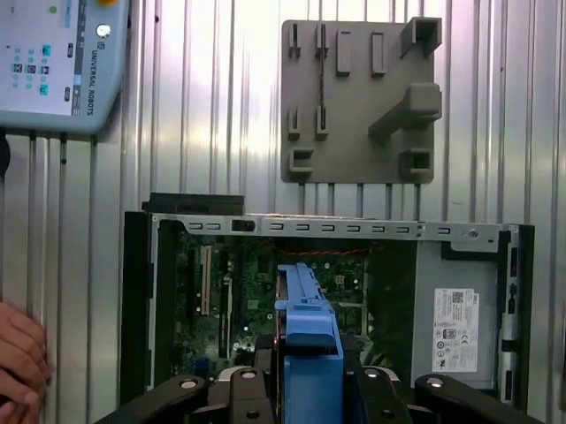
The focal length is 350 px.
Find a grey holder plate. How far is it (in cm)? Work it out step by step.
Position in the image: (370, 134)
Opposite edges: (361, 22), (361, 182)
Apparent size = 182 - 22 = 160 px
True size: about 21.6 cm
Distance from the camera = focal length * true size / apparent size = 350 * 21.6 / 160 = 47.3 cm
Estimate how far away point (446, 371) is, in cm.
32.3
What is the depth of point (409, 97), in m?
0.335
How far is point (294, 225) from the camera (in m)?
0.300
